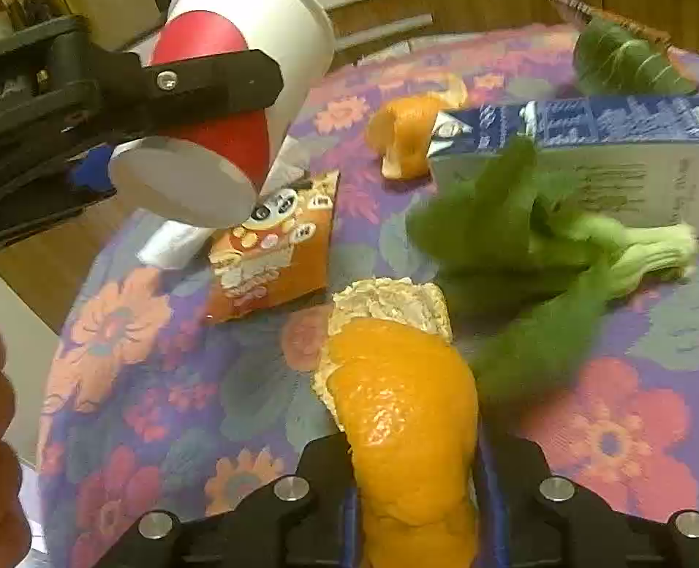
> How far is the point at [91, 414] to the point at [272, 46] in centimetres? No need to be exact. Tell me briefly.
Around 22 centimetres.
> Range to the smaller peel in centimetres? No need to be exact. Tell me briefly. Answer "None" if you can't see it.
23 centimetres from the camera.
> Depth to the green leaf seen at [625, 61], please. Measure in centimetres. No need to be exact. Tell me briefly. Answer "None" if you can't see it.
Roughly 18 centimetres.
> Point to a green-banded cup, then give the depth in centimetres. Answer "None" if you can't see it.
None
